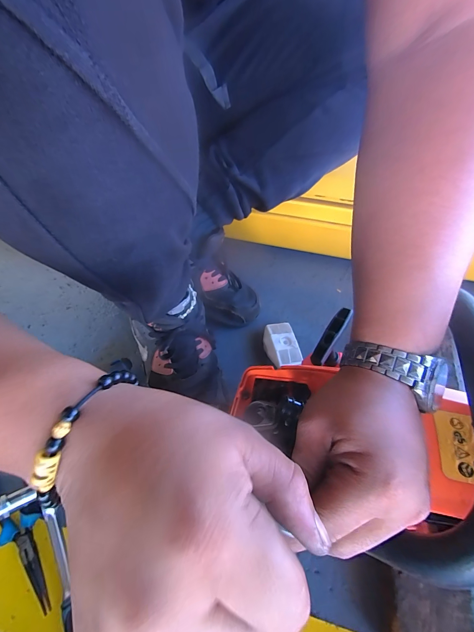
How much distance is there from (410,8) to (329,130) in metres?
0.179

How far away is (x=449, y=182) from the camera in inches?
6.38

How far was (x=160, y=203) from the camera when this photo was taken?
0.185m

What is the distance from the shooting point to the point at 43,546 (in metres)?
0.342

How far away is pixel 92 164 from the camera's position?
0.132 metres

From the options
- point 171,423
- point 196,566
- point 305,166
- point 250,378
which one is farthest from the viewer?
point 305,166

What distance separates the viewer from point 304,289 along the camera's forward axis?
1.867 ft

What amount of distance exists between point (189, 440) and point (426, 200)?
0.190 m

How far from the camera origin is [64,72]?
0.101 metres

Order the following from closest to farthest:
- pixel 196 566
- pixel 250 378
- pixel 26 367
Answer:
pixel 196 566 < pixel 26 367 < pixel 250 378

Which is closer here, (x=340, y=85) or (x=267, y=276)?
(x=340, y=85)

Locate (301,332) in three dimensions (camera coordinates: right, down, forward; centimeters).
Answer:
(12.0, 3.1, 51.2)

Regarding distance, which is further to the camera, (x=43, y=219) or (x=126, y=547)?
(x=43, y=219)

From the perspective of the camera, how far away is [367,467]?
0.144 meters

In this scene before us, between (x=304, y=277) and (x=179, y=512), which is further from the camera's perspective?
(x=304, y=277)

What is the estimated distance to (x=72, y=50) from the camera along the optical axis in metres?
0.098

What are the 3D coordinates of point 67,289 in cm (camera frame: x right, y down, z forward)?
(-35.1, -5.4, 56.7)

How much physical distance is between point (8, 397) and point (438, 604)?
1.499 ft

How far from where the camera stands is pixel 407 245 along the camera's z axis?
0.173 meters

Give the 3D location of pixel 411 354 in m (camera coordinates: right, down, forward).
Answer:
(0.112, 0.025, 0.175)

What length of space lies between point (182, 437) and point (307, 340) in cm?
41.8

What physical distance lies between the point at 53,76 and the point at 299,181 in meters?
0.344
